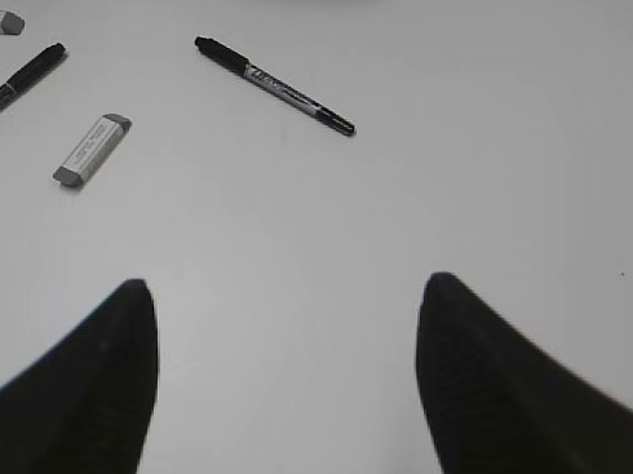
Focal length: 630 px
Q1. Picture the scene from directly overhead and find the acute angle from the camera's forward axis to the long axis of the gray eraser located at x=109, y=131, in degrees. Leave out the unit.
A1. 24

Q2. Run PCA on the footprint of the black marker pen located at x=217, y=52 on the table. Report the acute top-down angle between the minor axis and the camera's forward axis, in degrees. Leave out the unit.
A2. 37

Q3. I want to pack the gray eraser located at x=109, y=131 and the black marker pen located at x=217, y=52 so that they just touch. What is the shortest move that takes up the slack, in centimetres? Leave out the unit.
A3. 7.5

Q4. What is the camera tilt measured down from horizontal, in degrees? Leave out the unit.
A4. 62

